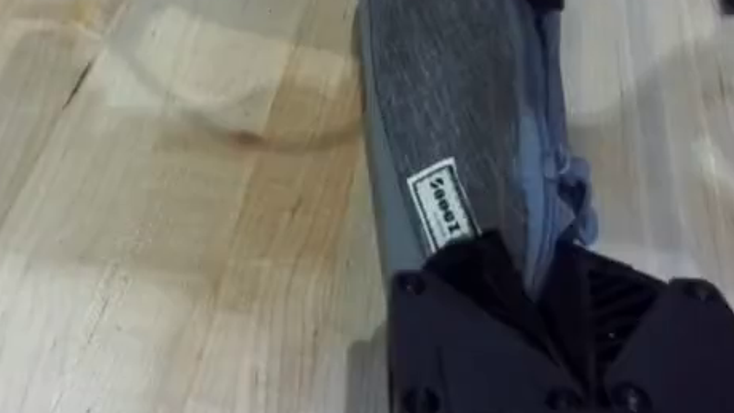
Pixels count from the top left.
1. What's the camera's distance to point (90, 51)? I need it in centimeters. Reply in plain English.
From the viewpoint of this photo, point (90, 51) is 28.8cm away.
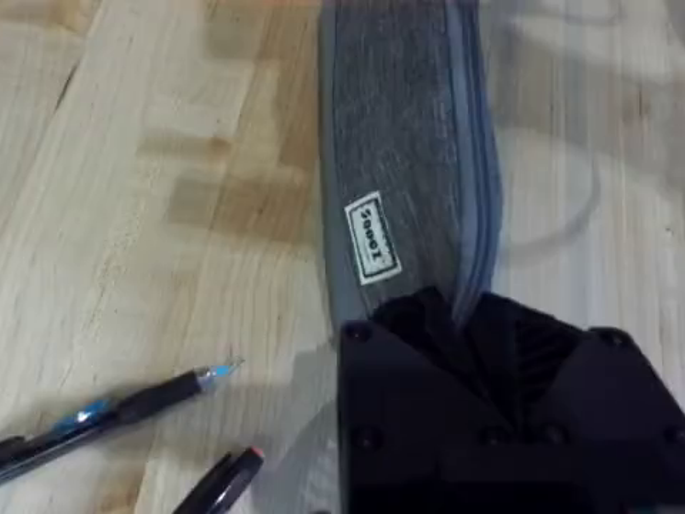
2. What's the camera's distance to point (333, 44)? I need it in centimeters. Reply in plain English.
From the viewpoint of this photo, point (333, 44) is 27.0cm away.
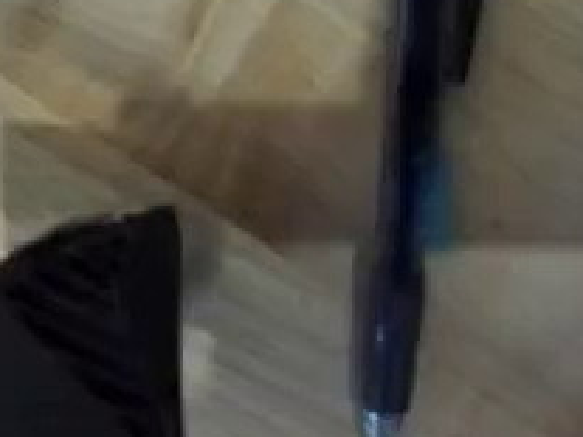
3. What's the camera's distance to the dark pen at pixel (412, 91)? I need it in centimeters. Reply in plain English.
From the viewpoint of this photo, the dark pen at pixel (412, 91) is 19.6cm away.
